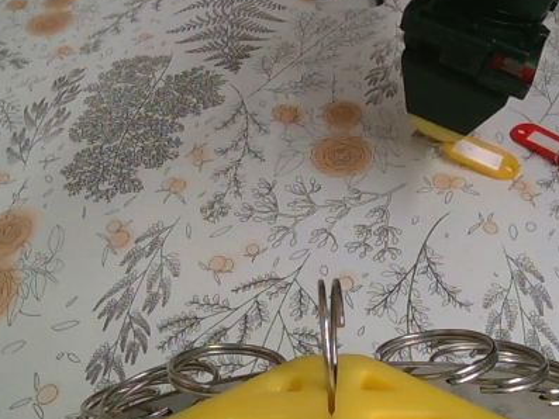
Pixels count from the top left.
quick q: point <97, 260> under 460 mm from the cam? yep
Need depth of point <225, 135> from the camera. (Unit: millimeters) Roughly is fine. 370 mm
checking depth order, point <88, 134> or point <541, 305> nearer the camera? point <541, 305>
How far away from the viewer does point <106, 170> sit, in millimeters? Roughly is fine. 357 mm
